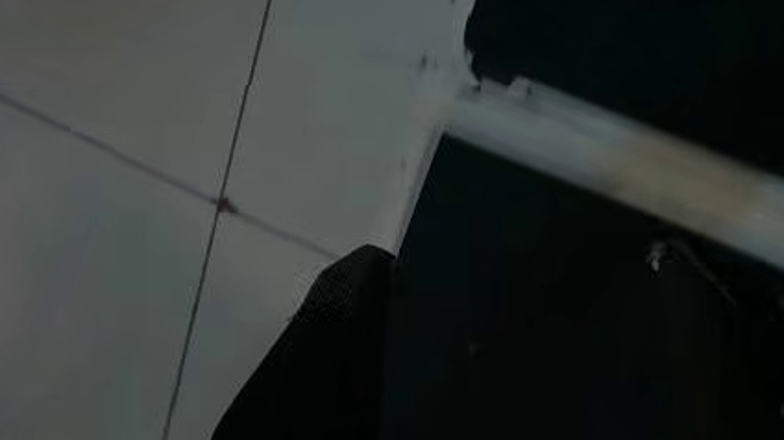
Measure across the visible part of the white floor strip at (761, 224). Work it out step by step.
True size ≈ 6.9 cm
Endpoints: (751, 253), (780, 179)
Size in the image = √((780 - 751)² + (253 - 179)²) = 79 px
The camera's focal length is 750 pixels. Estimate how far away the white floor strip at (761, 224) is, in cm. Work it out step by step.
Depth = focal length · true size / size in the image = 750 · 6.9 / 79 = 65.5 cm
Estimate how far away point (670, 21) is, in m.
0.60
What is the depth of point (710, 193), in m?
0.63
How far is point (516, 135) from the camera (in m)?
0.67
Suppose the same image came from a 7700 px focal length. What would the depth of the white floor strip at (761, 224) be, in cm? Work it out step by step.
Depth = focal length · true size / size in the image = 7700 · 6.9 / 79 = 672.5 cm
